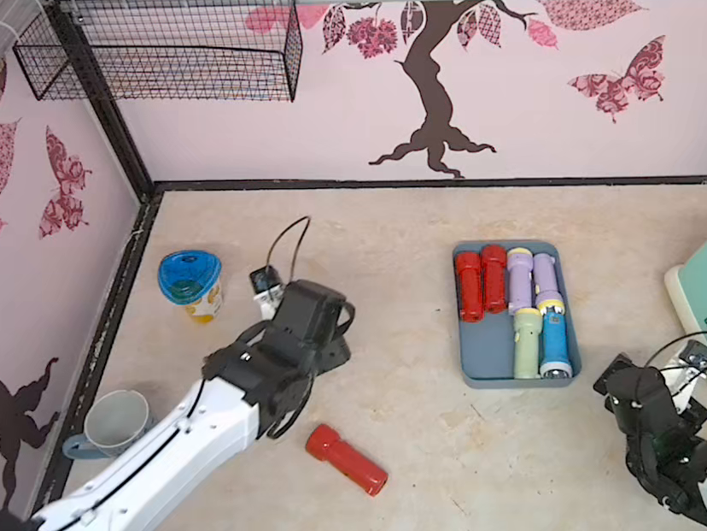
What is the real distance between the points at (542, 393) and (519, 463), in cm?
11.2
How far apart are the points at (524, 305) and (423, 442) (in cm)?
27.2
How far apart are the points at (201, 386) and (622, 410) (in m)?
0.46
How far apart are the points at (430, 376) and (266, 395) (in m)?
0.45
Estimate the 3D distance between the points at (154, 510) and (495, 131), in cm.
92.0
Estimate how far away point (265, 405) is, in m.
0.56
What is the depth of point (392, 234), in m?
1.16
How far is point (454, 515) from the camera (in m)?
0.84
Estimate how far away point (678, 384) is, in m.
0.77
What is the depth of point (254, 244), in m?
1.15
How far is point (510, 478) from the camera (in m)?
0.87
